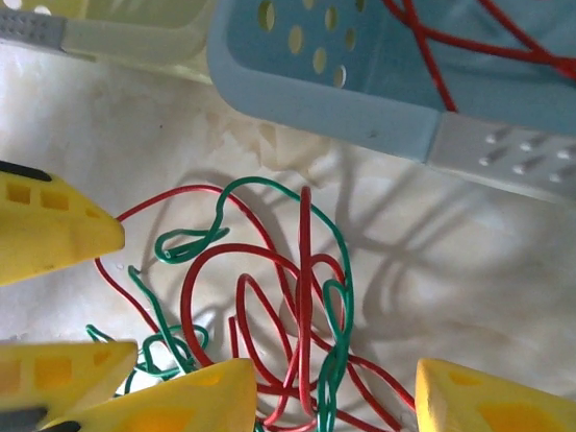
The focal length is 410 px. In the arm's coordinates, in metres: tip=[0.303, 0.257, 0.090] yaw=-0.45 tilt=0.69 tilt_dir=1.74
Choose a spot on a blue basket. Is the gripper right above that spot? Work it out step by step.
Blue basket: pixel (385, 110)
Going straight down, the gripper lands at: (419, 329)
Offset right in the picture ≈ 0.015 m (as if seen from straight overhead; perspective puts the point's pixel left of the landing spot)
Offset up in the picture ≈ 0.058 m
Picture right, in the arm's axes = (cos(yaw), sin(yaw)) = (cos(-0.45), sin(-0.45)) = (0.900, -0.435)
Picture up, in the arm's axes = (-sin(yaw), cos(yaw)) = (0.435, 0.900)
Move = offset right × picture right + offset up × picture up = 0.015 × (0.900, -0.435) + 0.058 × (0.435, 0.900) = (0.039, 0.046) m
Target = tip + move = (0.303, 0.257) + (0.039, 0.046) = (0.342, 0.303) m
Distance to move = √(0.039² + 0.046²) = 0.060 m
Lined up (within 0.02 m)? 0.060 ≥ 0.02, so no
